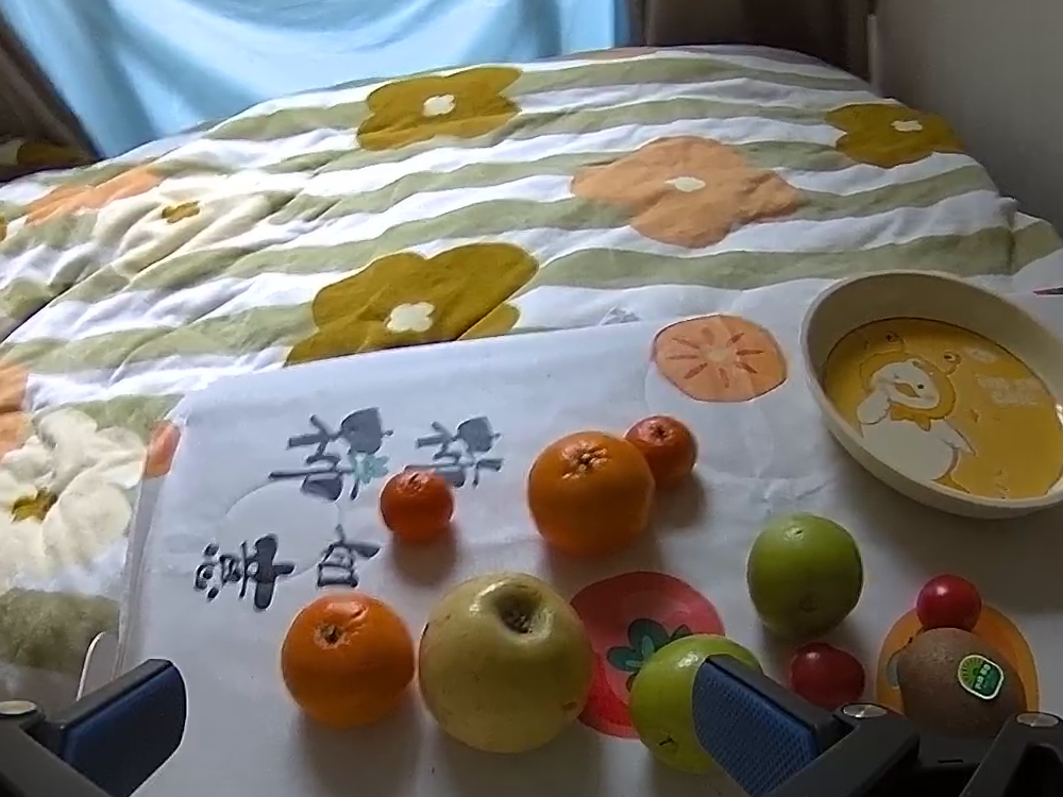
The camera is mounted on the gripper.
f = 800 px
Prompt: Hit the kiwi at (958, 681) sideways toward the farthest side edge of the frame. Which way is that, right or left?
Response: Left.

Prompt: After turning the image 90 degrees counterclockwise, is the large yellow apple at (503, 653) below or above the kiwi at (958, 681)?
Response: Below.

